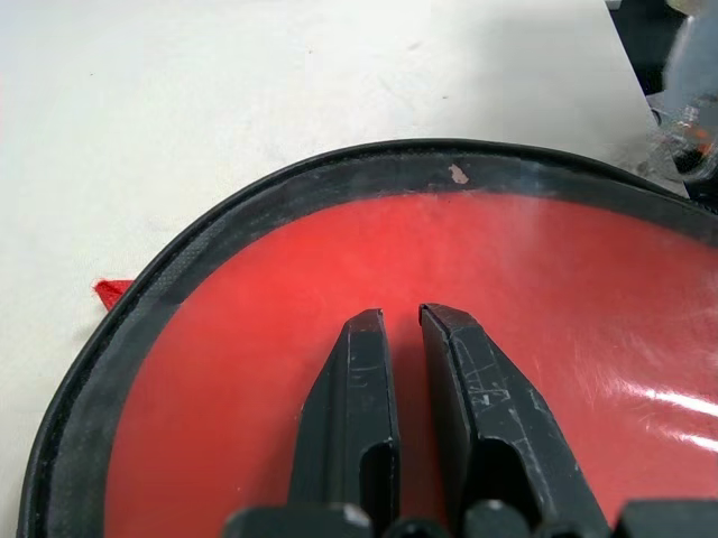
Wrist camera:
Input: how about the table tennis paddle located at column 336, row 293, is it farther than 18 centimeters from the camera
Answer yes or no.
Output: No.
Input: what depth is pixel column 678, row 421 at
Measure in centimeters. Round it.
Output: 10 centimeters.
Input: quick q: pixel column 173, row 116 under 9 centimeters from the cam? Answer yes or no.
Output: No.
